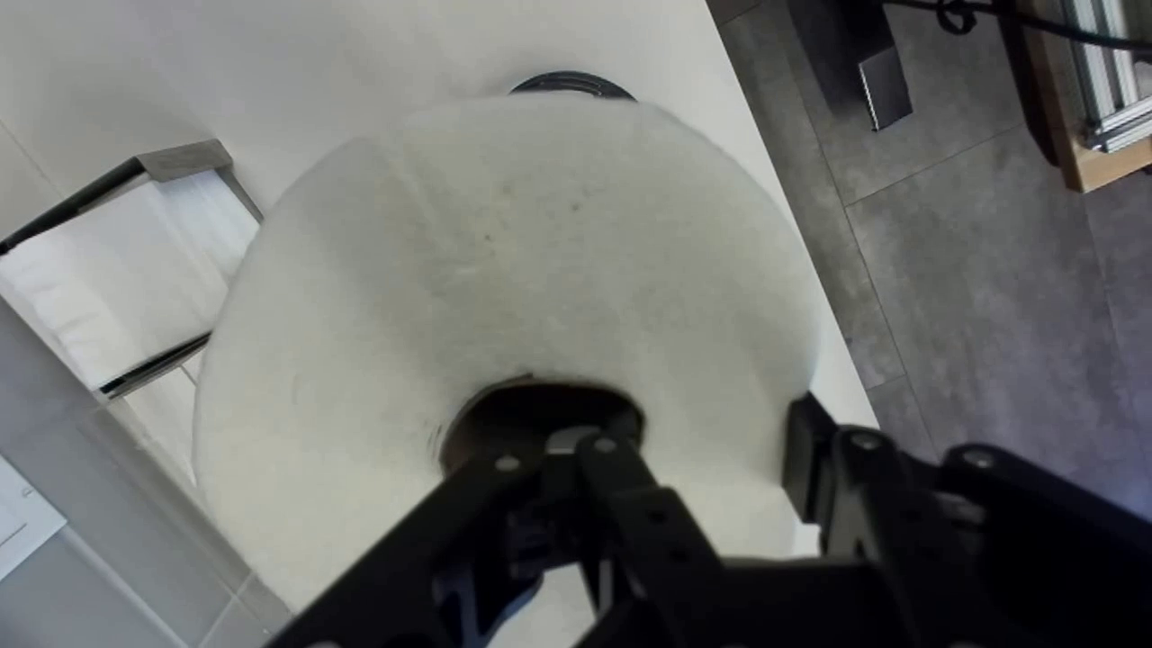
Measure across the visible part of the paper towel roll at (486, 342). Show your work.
Physical span ≈ 13.3 cm
Opposite edges: (202, 375), (816, 305)
Apparent span = √((816 - 202)² + (375 - 305)²) = 618 px
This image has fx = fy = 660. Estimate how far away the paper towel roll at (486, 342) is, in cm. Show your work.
Distance from the camera = focal length × physical span / apparent span = 660 × 13.3 / 618 = 14.2 cm
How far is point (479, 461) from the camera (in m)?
0.118
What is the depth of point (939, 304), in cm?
158.0
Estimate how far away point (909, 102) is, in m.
1.282
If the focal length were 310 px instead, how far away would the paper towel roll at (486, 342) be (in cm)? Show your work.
Distance from the camera = focal length × physical span / apparent span = 310 × 13.3 / 618 = 6.7 cm
